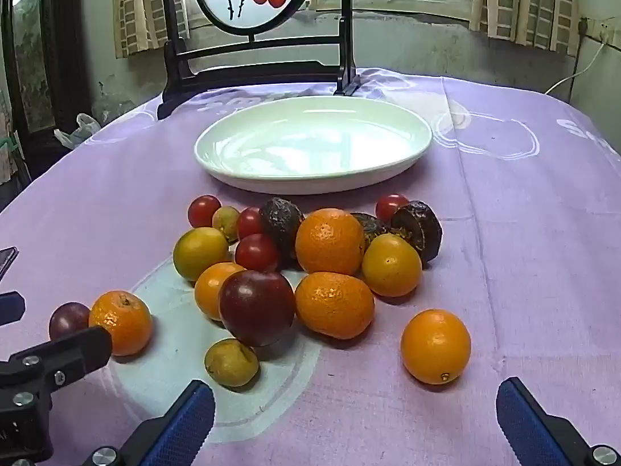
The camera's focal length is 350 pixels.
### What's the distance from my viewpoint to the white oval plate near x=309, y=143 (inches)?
15.1 inches

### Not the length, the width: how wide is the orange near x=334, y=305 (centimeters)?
4.2 centimeters

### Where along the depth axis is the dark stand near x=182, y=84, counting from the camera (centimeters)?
55.2 centimeters

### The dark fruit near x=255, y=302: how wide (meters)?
0.040 meters

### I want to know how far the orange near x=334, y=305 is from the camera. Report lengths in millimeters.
180 millimeters

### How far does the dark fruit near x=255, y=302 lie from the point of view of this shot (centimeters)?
16.9 centimeters

